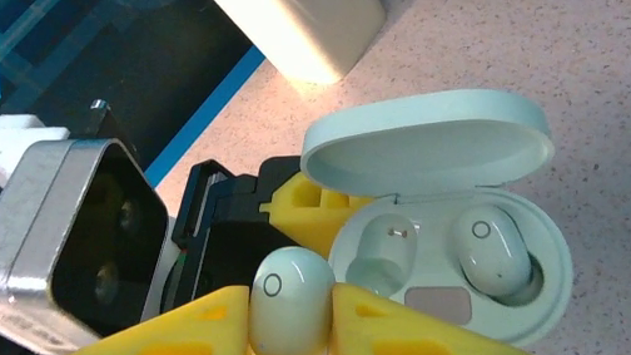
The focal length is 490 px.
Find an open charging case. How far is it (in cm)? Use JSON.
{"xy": [451, 257], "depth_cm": 12.0}
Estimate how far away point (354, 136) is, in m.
0.112
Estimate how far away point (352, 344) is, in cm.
6.8
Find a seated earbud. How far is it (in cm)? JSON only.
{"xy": [492, 249], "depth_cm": 11.1}
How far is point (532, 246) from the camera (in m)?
0.113
